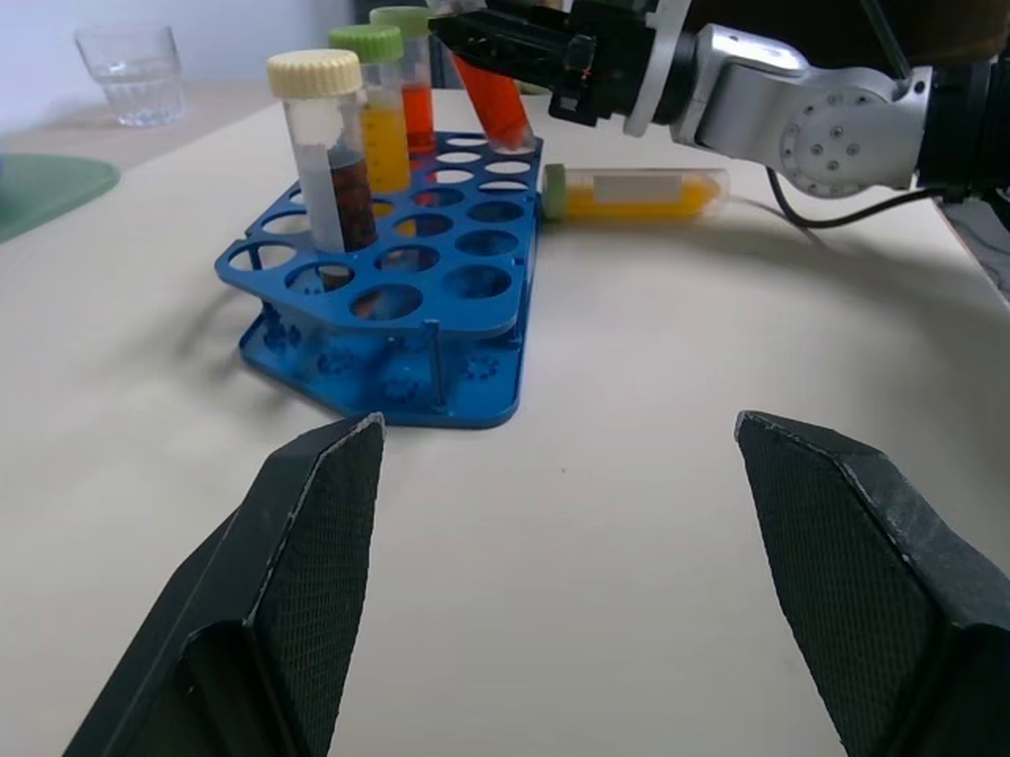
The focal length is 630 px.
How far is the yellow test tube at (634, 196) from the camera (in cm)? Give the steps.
Physical span ~ 3.2 cm
Opposite edges: (634, 221), (635, 169)
Apparent span = sqrt((635 - 634)**2 + (221 - 169)**2) = 52 px
Depth = focal length * physical span / apparent span = 630 * 3.2 / 52 = 38.8 cm
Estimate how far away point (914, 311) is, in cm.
31.0
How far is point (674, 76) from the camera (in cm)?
32.8
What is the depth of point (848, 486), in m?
0.07
